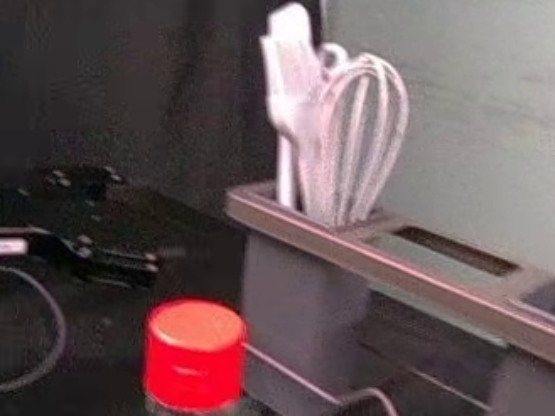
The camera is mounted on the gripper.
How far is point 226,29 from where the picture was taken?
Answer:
roughly 93.2 cm
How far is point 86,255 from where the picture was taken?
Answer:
roughly 40.6 cm
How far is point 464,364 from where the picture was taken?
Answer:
roughly 55.5 cm
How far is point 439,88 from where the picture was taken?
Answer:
roughly 88.4 cm
